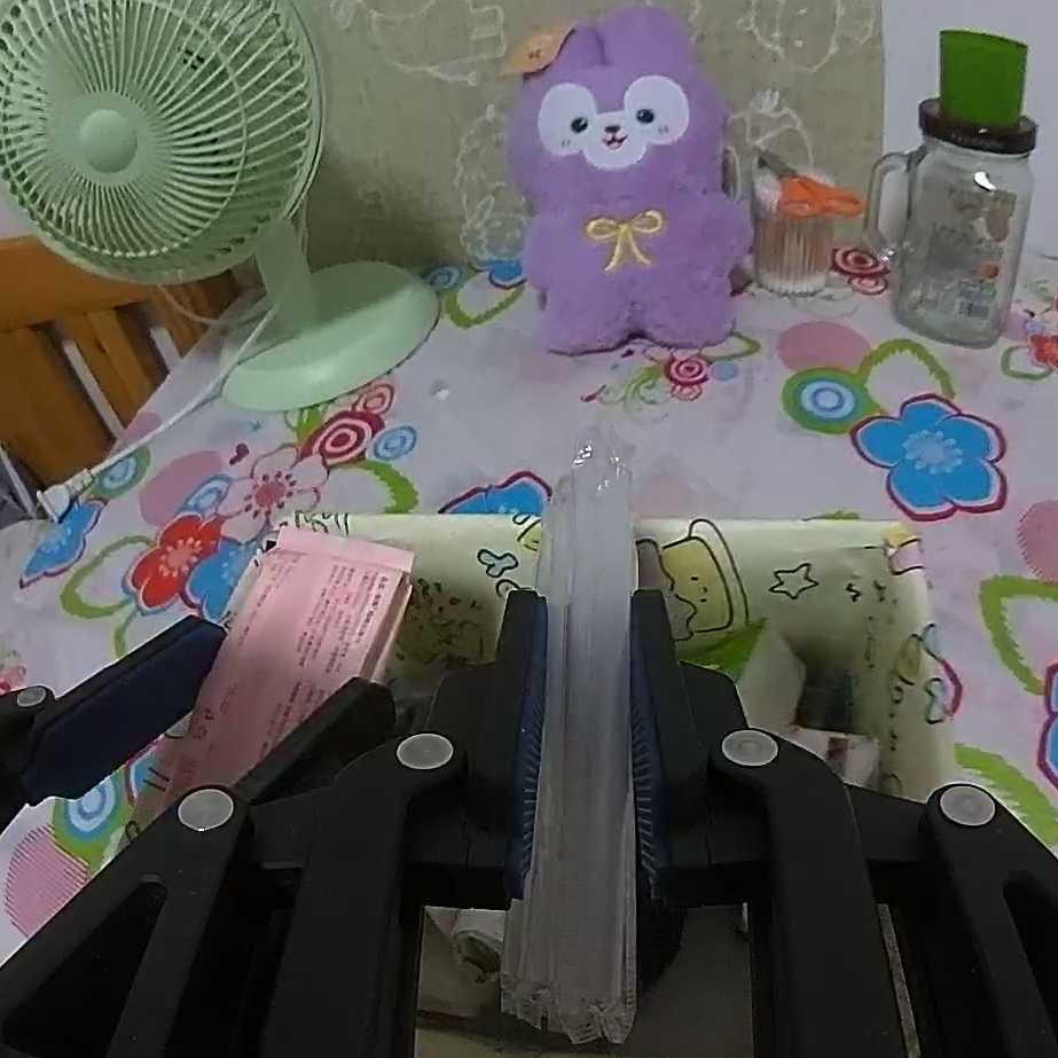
> After applying np.flipud to the image, which would appear higher, the purple plush toy or the pink packet @ (322, 604)?
the pink packet
> Does a push to the right in the image carry the purple plush toy toward or away from the pink packet @ (322, 604)?
away from
> For an observer opposite the camera and looking at it, does the green desk fan appear to the left of the purple plush toy?
no
> Excluding the object nearer the left edge of the view, which one remains, the green desk fan or the pink packet @ (322, 604)?
the pink packet
> Suppose the green desk fan were placed in the purple plush toy's spot. Would it appear smaller in the camera image than it does now?
yes
> If a fog effect that thickens with distance were added to this image, which of the purple plush toy or the pink packet @ (322, 604) would look more washed out?
the purple plush toy
